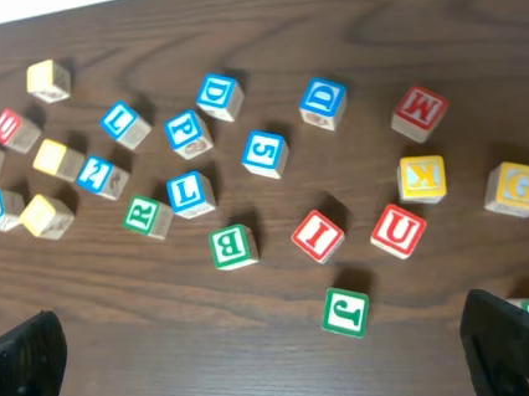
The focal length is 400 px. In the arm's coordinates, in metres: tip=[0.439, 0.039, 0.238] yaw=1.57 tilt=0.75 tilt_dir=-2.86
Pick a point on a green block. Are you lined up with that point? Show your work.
Green block: pixel (347, 303)
Where the gripper would land if lowered straight down: (324, 319)
Gap right in the picture ≈ 0.017 m
Gap up in the picture ≈ 0.012 m
Picture right, in the arm's axes = (cos(yaw), sin(yaw)) = (cos(1.57), sin(1.57)) = (0.001, 1.000)
Picture up, in the arm's axes = (-sin(yaw), cos(yaw)) = (-1.000, 0.001)
Move = gap right · picture right + gap up · picture up = 0.017 · (0.001, 1.000) + 0.012 · (-1.000, 0.001) = (-0.012, 0.017) m
Target = tip + move = (0.439, 0.039) + (-0.012, 0.017) = (0.427, 0.056) m
Length of the move = √((-0.012)² + 0.017²) = 0.021 m
Lined up (within 0.02 m)? 0.021 ≥ 0.02, so no
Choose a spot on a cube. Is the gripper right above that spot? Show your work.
Cube: pixel (234, 248)
Where the gripper would land if lowered straight down: (324, 319)
Gap right in the picture ≈ -0.069 m
Gap up in the picture ≈ 0.053 m
Picture right, in the arm's axes = (cos(yaw), sin(yaw)) = (cos(1.57), sin(1.57)) = (0.001, 1.000)
Picture up, in the arm's axes = (-sin(yaw), cos(yaw)) = (-1.000, 0.001)
Move = gap right · picture right + gap up · picture up = -0.069 · (0.001, 1.000) + 0.053 · (-1.000, 0.001) = (-0.053, -0.069) m
Target = tip + move = (0.439, 0.039) + (-0.053, -0.069) = (0.386, -0.030) m
Length of the move = √((-0.053)² + (-0.069)²) = 0.087 m
Lined up (within 0.02 m)? 0.087 ≥ 0.02, so no
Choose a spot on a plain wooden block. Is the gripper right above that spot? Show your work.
Plain wooden block: pixel (46, 217)
Where the gripper would land if lowered straight down: (324, 319)
Gap right in the picture ≈ -0.252 m
Gap up in the picture ≈ 0.087 m
Picture right, in the arm's axes = (cos(yaw), sin(yaw)) = (cos(1.57), sin(1.57)) = (0.001, 1.000)
Picture up, in the arm's axes = (-sin(yaw), cos(yaw)) = (-1.000, 0.001)
Move = gap right · picture right + gap up · picture up = -0.252 · (0.001, 1.000) + 0.087 · (-1.000, 0.001) = (-0.087, -0.252) m
Target = tip + move = (0.439, 0.039) + (-0.087, -0.252) = (0.352, -0.213) m
Length of the move = √((-0.087)² + (-0.252)²) = 0.267 m
Lined up (within 0.02 m)? 0.267 ≥ 0.02, so no
